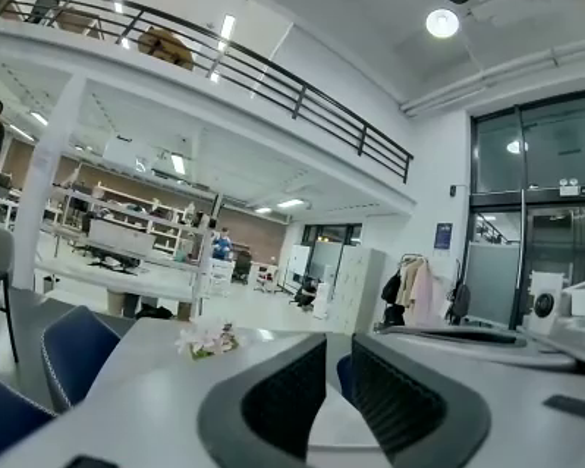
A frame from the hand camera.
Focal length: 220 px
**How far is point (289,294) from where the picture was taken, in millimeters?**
Maybe 5960mm.

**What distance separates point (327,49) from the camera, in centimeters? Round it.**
Roughly 331cm from the viewpoint.

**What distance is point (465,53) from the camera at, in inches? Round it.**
Looks like 104in.

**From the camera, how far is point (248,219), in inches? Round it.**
Approximately 256in.

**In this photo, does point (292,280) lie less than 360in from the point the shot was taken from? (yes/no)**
Yes.

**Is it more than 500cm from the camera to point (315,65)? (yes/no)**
No.

